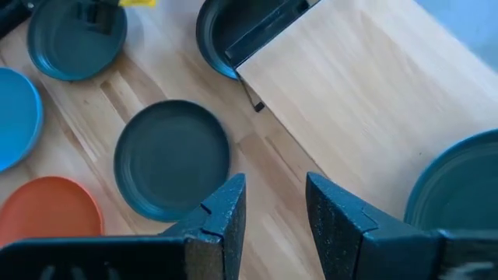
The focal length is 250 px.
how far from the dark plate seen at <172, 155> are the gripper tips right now 13.7 inches
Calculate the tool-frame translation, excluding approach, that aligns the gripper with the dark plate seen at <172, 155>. left by 5.9 inches, down by 4.6 inches
